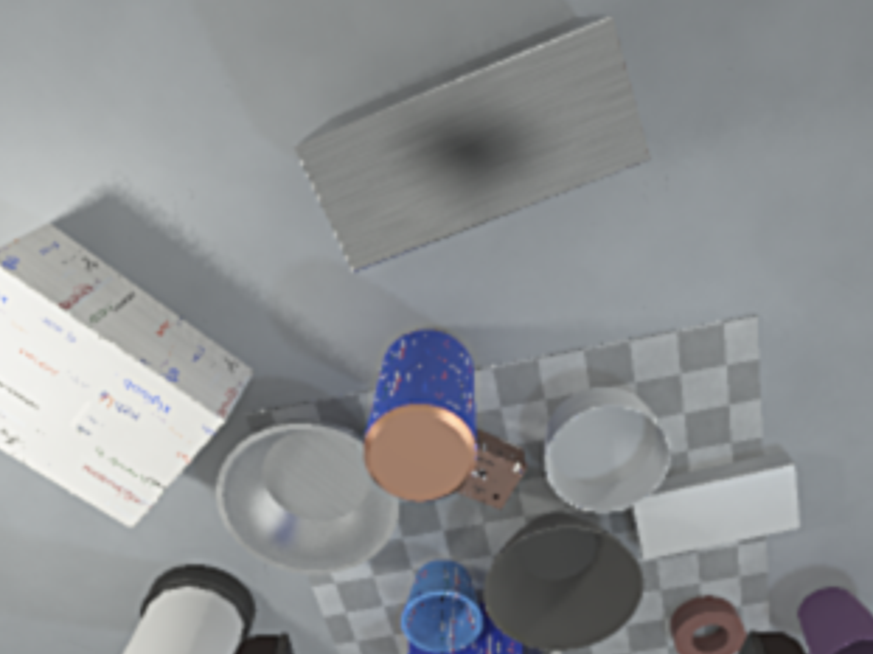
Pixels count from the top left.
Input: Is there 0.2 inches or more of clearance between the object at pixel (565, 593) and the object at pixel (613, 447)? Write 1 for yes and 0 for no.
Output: 1
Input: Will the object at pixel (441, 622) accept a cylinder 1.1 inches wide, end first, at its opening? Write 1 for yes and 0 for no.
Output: 1
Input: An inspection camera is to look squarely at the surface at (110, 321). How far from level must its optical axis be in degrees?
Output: About 1 degree.
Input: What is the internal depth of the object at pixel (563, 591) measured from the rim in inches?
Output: About 2.0 inches.
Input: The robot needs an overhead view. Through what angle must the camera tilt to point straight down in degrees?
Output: About 22 degrees.
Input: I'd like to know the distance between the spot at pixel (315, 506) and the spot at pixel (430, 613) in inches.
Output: About 5.3 inches.
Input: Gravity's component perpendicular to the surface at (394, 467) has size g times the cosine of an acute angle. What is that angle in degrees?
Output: About 0 degrees.
